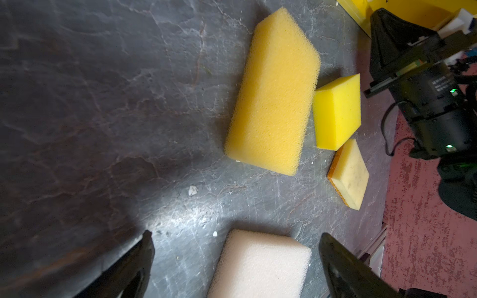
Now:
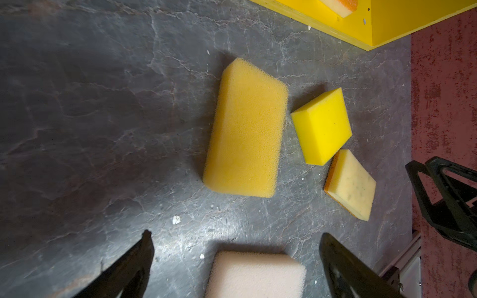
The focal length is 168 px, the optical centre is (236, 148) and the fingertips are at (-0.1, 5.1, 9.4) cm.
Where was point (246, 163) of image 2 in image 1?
[276, 134]
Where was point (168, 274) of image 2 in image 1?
[179, 251]
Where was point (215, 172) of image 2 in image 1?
[245, 139]
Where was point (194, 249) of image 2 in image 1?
[208, 225]
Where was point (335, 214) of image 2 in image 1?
[332, 201]
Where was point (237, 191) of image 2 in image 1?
[263, 163]
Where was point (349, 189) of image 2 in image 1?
[350, 178]
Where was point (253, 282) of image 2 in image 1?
[267, 262]
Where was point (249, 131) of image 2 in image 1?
[282, 98]
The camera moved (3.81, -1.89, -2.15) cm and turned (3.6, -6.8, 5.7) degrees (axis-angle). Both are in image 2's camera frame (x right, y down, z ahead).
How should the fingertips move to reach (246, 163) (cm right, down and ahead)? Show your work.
Match in image 1: (276, 134)
Lens distortion: small
With the camera's turn undone = (276, 134) rotated by (-3.6, 6.8, -5.7) degrees = (296, 139)
Shift in x = 296 - 246 = 50 px
Pixels from centre = 296 - 236 = 60 px
Depth = (focal length * move right - pixels from centre * move ahead) / shift = (168 * 3.81 - 60 * (-2.15)) / 50 = (640.08 - (-129)) / 50 = 769.08 / 50 = 15.4 cm
Right of the camera = (x - centre x) * depth / focal length = (246 - 236) * 15.4 / 168 = 0.9 cm
Down from the camera = (y - centre y) * depth / focal length = (163 - 148) * 15.4 / 168 = 1.4 cm
Offset = (right, down, depth) - fingertips = (0.9, 1.4, 15.4) - (-0.1, 5.1, 9.4) = (1.0, -3.7, 6.0) cm
Would the fingertips close on that exact spot? no
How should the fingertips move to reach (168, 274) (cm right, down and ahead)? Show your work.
Match in image 1: (179, 251)
Lens distortion: small
With the camera's turn undone = (179, 251) rotated by (-3.6, 6.8, -5.7) degrees = (210, 267)
Shift in x = 210 - 168 = 42 px
Pixels from centre = 210 - 236 = -26 px
Depth = (focal length * move right - pixels from centre * move ahead) / shift = (168 * 3.81 - (-26) * (-2.15)) / 42 = (640.08 - 55.9) / 42 = 584.18 / 42 = 13.9 cm
Right of the camera: about -5.6 cm
Down from the camera: about 9.8 cm
Offset = (right, down, depth) - fingertips = (-5.6, 9.8, 13.9) - (-0.1, 5.1, 9.4) = (-5.5, 4.7, 4.5) cm
Would the fingertips close on that exact spot? no
